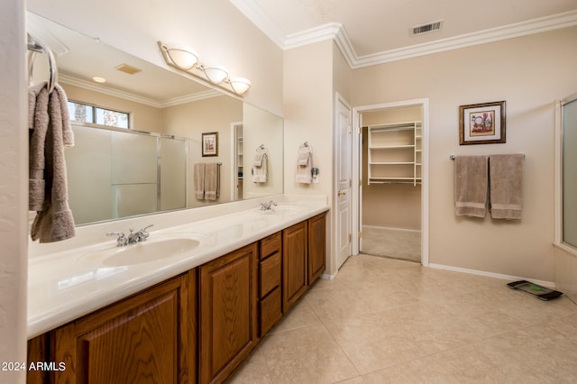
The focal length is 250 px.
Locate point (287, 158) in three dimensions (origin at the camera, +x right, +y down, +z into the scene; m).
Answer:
(-0.02, -0.40, 2.89)

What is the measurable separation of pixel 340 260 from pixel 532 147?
7.77 feet

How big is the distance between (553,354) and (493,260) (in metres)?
1.39

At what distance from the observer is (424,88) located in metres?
3.04

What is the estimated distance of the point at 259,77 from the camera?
8.11 ft

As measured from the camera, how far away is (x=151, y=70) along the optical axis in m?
1.48

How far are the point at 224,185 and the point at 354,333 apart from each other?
59.7 inches

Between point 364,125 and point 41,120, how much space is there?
15.9 ft

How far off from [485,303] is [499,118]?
76.0 inches

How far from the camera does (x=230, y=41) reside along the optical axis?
209 cm

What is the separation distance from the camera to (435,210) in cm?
304

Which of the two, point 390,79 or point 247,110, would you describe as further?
point 390,79

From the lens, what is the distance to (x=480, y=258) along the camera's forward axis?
2.84 meters

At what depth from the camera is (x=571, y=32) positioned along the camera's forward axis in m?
2.45

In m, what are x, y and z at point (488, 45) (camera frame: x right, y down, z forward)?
(2.22, -1.63, 2.74)

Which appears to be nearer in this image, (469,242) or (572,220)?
(572,220)

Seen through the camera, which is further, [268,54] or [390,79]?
[390,79]

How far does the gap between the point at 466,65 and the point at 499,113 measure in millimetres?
668

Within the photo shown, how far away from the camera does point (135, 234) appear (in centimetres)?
126

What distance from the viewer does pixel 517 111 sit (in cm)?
263

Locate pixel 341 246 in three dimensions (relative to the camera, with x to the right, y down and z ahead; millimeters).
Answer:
(645, 667, 3018)

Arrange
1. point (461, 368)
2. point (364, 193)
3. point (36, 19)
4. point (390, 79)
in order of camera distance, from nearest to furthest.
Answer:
point (36, 19) < point (461, 368) < point (390, 79) < point (364, 193)

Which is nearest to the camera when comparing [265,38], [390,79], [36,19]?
[36,19]
